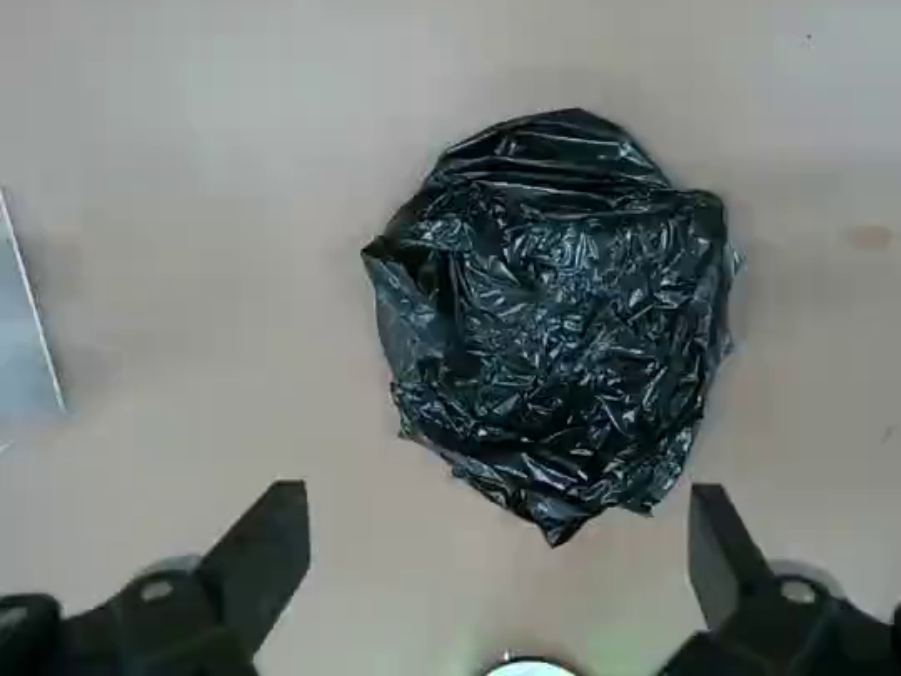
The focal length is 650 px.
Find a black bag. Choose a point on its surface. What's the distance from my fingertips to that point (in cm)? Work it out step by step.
Where the fingertips would meet: at (502, 494), depth ≈ 15.6 cm
Black bag: at (554, 284), depth ≈ 60.8 cm
Ahead = object depth - fingertip depth = 60.8 - 15.6 = 45.2 cm
Right of the fingertips ≈ 2.5 cm
Down from the fingertips ≈ -5.1 cm
Total distance = sqrt(ahead^2 + right^2 + down^2) = sqrt(45.2^2 + 2.5^2 + (-5.1)^2) = 45.6 cm
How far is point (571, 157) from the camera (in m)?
0.557
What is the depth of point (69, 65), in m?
0.580
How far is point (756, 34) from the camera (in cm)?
56.6
